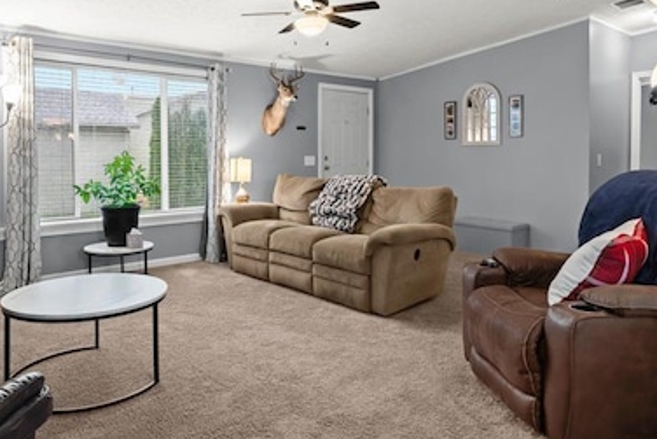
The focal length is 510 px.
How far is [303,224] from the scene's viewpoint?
5.17 metres

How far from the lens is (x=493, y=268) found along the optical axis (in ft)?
9.17

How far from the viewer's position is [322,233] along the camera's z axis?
4.38m

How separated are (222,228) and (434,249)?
248 cm

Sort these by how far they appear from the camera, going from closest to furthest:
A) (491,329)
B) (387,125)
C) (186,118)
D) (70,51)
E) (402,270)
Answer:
(491,329) → (402,270) → (70,51) → (186,118) → (387,125)

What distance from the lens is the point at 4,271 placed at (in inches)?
174

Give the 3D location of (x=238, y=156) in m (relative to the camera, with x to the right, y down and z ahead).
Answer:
(-1.07, -0.76, 5.97)

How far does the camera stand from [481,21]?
5.21 meters

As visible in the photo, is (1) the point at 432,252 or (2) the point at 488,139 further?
(2) the point at 488,139

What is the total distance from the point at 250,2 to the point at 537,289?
10.00ft

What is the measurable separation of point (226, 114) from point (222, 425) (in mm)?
4083

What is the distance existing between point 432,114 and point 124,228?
429cm

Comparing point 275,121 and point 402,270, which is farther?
point 275,121

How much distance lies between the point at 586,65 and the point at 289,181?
11.0ft

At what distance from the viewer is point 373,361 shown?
300 cm

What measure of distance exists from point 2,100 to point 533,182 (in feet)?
18.0

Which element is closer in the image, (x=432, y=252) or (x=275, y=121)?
(x=432, y=252)

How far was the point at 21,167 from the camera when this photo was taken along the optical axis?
14.2 feet

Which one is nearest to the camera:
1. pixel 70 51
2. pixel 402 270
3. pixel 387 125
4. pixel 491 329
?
pixel 491 329

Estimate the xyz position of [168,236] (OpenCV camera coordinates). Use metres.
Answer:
(-1.71, 0.17, 5.45)

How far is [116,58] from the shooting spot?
4910 mm

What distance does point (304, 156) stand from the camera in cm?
666

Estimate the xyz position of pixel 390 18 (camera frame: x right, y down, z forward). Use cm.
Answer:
(60, -196, 485)
